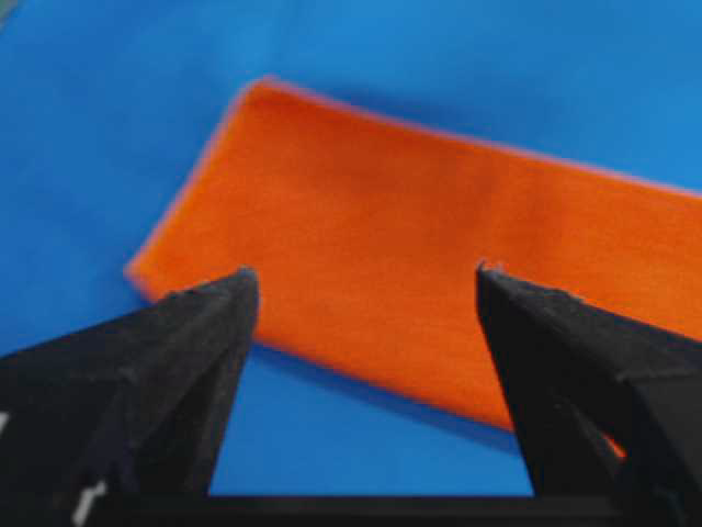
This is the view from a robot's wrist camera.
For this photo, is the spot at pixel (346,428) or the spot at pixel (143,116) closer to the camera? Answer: The spot at pixel (346,428)
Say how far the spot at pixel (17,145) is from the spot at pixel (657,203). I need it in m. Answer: 0.334m
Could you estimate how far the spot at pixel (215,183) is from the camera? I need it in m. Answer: 0.358m
